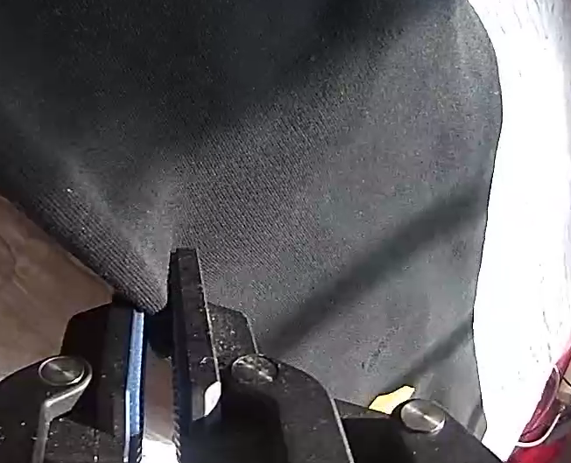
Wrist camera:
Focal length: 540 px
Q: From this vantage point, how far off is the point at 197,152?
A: Roughly 13.7cm.
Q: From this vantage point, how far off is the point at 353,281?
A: Roughly 19.7cm.
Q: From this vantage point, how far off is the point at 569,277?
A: Roughly 56.8cm.
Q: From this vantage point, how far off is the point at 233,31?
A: Roughly 13.2cm.
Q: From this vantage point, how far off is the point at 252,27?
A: Roughly 13.6cm.
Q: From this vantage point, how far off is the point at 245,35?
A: Roughly 13.5cm.
